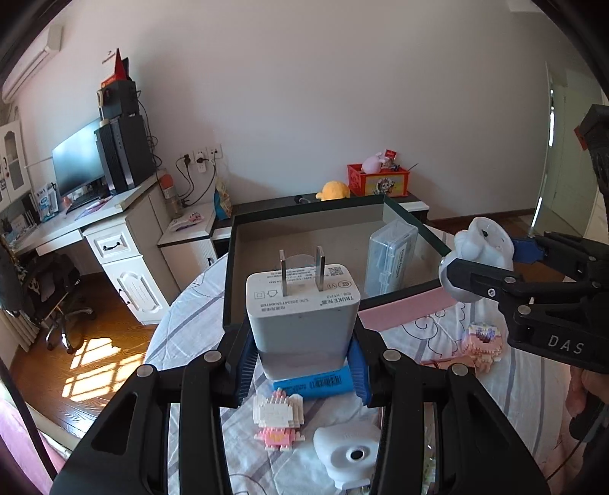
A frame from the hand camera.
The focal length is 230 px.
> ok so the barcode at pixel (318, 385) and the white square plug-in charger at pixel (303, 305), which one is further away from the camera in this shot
the barcode
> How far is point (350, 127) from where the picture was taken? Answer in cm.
about 125.0 cm
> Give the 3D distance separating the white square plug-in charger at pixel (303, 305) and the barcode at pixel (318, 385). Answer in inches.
about 6.1 in
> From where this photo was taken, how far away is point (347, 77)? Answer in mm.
about 1073 mm
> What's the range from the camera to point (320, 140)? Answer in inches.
about 50.1 in
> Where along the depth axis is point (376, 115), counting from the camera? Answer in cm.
about 122.3 cm
